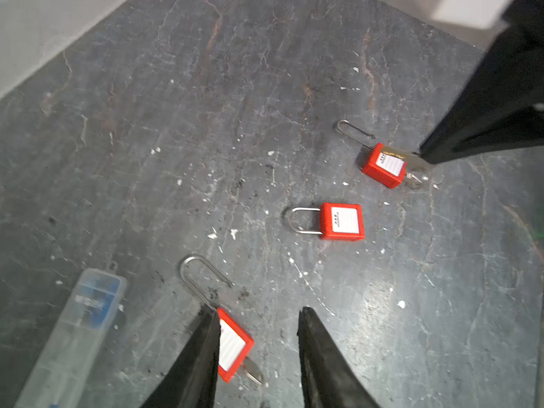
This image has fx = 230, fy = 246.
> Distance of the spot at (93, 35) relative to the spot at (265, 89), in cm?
27.7 centimetres
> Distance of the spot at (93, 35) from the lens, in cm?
32.9 centimetres
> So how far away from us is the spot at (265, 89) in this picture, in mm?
339 millimetres
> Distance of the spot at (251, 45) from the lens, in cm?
36.4 centimetres
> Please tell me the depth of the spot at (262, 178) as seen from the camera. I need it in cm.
29.5 centimetres
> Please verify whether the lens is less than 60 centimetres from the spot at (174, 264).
yes
